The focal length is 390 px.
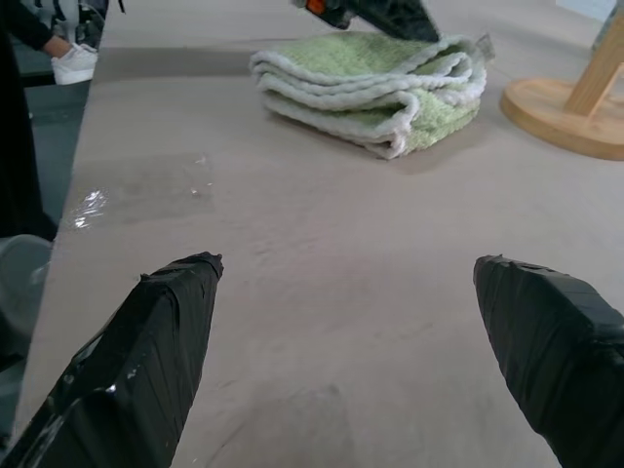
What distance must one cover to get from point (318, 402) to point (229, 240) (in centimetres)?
8.6

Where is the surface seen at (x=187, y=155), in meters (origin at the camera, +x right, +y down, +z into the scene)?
(-0.072, -0.047, 0.232)

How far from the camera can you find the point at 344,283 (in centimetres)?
16.9

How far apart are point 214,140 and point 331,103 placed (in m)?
0.079

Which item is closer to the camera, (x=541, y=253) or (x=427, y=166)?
(x=541, y=253)

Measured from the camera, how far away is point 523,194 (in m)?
0.234

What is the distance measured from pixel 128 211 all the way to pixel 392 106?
164 millimetres

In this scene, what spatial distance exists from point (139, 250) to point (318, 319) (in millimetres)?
87

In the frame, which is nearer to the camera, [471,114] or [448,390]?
[448,390]

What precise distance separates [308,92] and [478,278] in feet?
0.614

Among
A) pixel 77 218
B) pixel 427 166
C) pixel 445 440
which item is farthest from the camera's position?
pixel 427 166

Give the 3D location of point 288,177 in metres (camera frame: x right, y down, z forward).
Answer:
(-0.011, -0.032, 0.224)

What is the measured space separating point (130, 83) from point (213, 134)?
4.06 inches

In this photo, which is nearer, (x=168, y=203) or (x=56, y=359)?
(x=56, y=359)

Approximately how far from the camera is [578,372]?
0.062 metres

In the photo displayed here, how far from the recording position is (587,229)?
21.5 centimetres

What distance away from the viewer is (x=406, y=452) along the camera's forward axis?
0.120m

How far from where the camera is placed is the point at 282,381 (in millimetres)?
134

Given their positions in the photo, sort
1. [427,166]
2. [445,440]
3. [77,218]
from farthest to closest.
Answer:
[427,166]
[77,218]
[445,440]

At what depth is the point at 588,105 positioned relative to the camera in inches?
12.29

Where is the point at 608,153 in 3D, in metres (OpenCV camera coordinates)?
(0.226, -0.060, 0.284)

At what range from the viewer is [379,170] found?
238 millimetres

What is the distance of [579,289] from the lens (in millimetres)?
71
